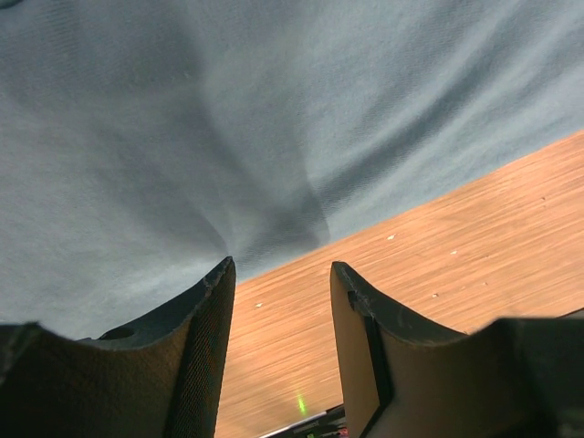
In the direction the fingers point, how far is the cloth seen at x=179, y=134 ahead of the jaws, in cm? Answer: Around 1.1 cm to go.
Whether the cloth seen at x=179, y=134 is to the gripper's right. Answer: No
